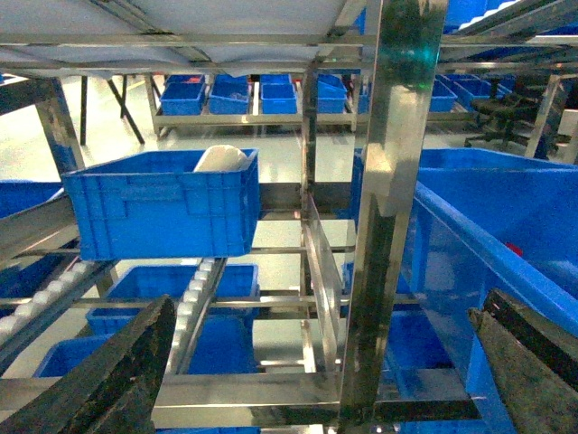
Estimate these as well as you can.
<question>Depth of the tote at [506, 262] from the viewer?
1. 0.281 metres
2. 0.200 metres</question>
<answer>1.</answer>
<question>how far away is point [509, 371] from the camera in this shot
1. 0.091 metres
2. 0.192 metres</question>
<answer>1.</answer>
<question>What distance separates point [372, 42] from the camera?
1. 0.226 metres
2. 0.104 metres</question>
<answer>1.</answer>
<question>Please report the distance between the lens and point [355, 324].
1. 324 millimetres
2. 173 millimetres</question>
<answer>1.</answer>
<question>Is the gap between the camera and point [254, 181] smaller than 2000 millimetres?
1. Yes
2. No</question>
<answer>1.</answer>
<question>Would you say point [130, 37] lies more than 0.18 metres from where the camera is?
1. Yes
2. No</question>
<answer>1.</answer>
